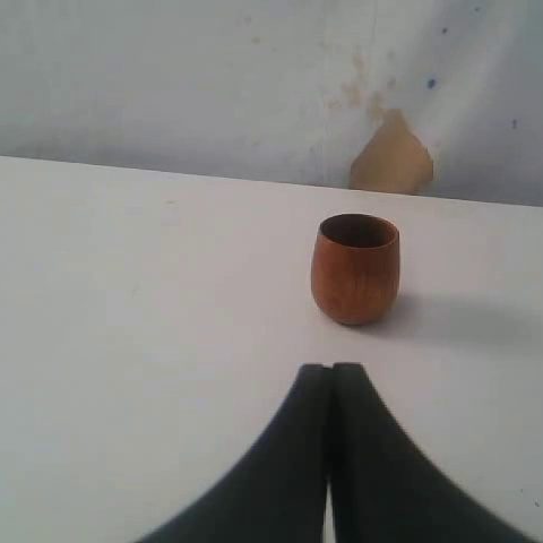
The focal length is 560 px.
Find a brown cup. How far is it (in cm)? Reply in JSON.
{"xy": [354, 266], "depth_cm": 42.2}
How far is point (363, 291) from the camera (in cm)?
43.0
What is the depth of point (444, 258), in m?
0.579
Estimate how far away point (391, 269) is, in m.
0.435
